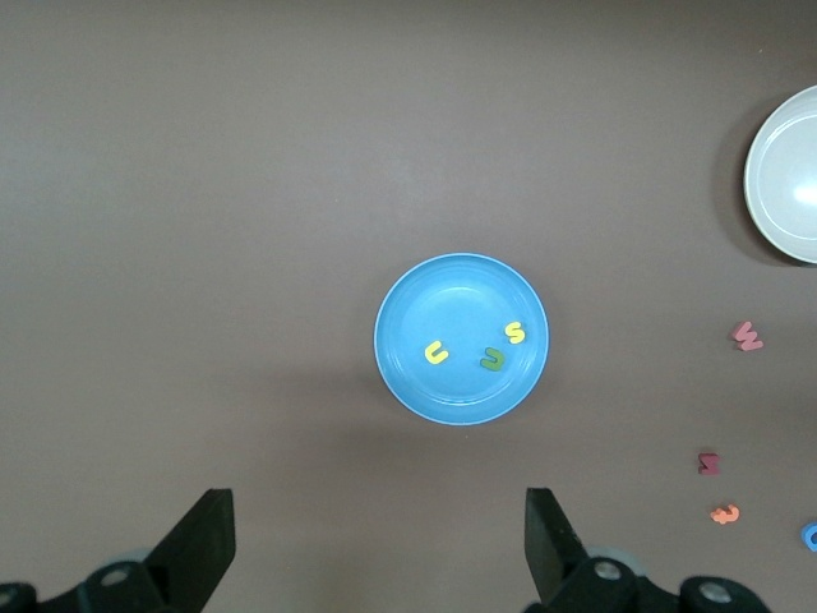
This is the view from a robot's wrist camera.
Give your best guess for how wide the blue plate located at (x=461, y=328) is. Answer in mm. 196
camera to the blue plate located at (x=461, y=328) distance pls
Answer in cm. 57.8
